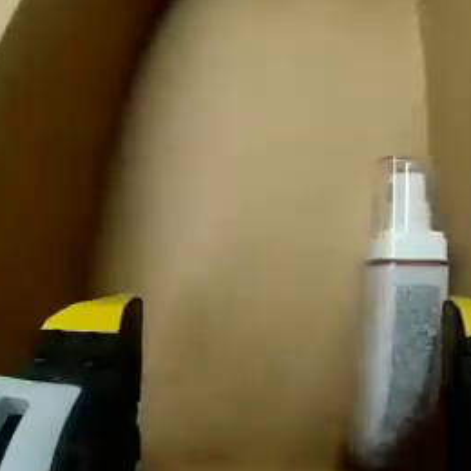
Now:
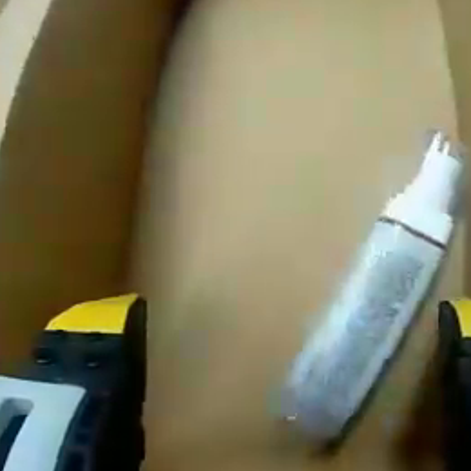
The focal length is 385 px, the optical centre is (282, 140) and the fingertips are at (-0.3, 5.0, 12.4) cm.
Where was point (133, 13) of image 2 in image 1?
[111, 9]
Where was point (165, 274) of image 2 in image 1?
[136, 272]
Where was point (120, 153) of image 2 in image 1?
[91, 149]
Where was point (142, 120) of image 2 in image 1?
[115, 117]
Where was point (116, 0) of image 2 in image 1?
out of view
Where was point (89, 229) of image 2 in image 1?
[59, 224]
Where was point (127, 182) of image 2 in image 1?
[98, 178]
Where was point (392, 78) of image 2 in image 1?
[369, 86]
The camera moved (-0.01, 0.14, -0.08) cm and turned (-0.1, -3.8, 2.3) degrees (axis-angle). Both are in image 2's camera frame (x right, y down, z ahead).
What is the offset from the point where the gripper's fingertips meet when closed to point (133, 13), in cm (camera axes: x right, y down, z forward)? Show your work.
In image 1: (111, 9)
Lens distortion: too large to triangulate
Depth ≈ 15.4 cm
Right of the camera ≈ -6.6 cm
Down from the camera ≈ -5.6 cm
Offset = (right, down, depth) - fingertips = (-6.6, -5.6, 15.4) - (-0.3, 5.0, 12.4) = (-6.3, -10.6, 3.0) cm
If I closed now, would that point be between the fingertips? no
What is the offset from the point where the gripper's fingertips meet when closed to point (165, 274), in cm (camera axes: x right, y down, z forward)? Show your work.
In image 1: (136, 272)
Lens distortion: too large to triangulate
Depth ≈ 15.2 cm
Right of the camera ≈ -5.0 cm
Down from the camera ≈ 5.7 cm
Offset = (right, down, depth) - fingertips = (-5.0, 5.7, 15.2) - (-0.3, 5.0, 12.4) = (-4.7, 0.7, 2.8) cm
If I closed now, would that point be between the fingertips? no
